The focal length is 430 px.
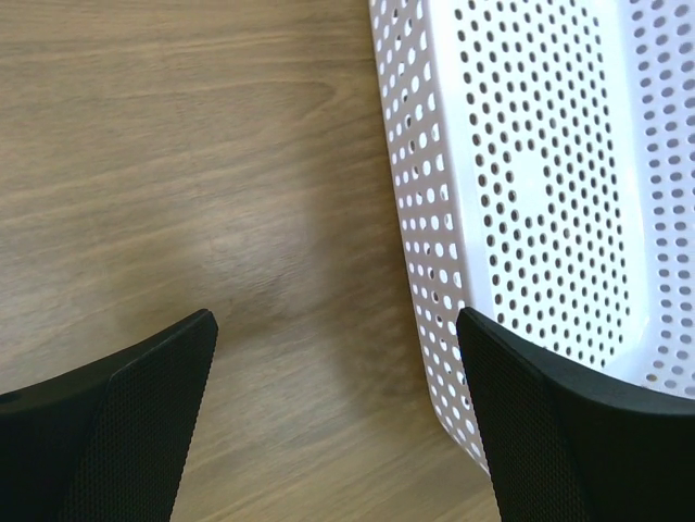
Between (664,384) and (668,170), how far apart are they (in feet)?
0.469

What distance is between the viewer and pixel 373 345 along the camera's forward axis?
0.232 m

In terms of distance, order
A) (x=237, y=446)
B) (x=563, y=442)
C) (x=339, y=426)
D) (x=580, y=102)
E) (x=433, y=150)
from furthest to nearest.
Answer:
(x=580, y=102) > (x=339, y=426) > (x=237, y=446) > (x=433, y=150) > (x=563, y=442)

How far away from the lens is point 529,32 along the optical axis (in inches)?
10.00

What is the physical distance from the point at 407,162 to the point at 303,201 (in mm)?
55

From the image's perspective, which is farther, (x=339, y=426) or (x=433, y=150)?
(x=339, y=426)

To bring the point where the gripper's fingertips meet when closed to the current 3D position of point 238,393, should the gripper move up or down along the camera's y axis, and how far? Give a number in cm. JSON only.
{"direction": "down", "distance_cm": 4.2}

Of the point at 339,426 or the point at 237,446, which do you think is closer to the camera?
the point at 237,446

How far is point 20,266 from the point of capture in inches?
6.63

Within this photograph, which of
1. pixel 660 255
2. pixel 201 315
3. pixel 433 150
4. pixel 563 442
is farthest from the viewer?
pixel 660 255

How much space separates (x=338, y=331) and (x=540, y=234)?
134 mm

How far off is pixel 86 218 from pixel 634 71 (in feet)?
1.134

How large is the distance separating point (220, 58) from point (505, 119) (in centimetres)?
15.6

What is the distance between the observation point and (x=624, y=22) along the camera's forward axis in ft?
0.954

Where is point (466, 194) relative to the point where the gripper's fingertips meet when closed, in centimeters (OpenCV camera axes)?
(4.9, -4.5, 1.1)

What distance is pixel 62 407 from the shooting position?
0.238 ft

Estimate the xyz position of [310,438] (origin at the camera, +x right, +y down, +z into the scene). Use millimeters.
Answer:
(-20, 89, 219)

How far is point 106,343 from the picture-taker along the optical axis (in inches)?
7.14

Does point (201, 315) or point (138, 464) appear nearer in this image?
point (138, 464)

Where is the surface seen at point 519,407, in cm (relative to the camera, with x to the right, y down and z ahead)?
(3.8, 3.2, 9.6)

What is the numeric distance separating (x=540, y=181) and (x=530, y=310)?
77 millimetres

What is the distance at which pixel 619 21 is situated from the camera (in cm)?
29.2

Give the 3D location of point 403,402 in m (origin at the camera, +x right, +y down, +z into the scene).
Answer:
(0.030, 0.078, 0.240)

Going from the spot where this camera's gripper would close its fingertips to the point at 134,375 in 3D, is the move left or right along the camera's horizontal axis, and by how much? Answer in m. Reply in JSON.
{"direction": "left", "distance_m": 0.043}

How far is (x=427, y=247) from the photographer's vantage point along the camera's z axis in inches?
7.57

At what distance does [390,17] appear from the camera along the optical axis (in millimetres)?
189

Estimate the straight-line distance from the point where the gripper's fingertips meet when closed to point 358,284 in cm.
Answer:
8.0
